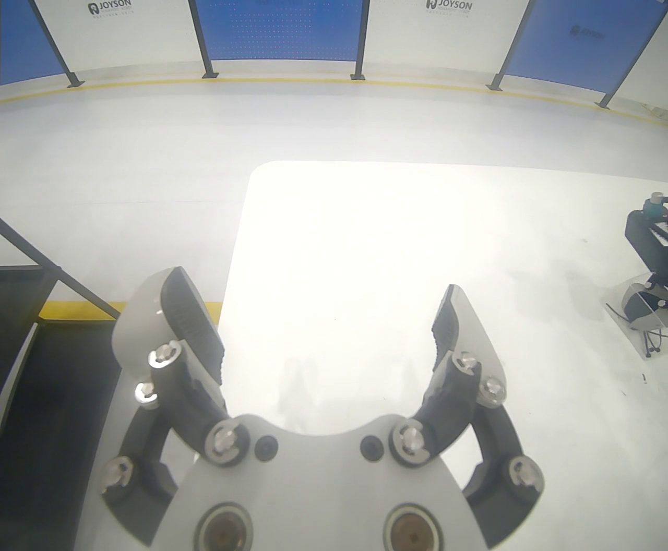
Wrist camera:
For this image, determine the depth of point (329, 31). 2.09 m.
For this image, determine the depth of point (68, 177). 1.44 m.
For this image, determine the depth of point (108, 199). 1.34 m.
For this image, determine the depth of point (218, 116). 1.88 m.
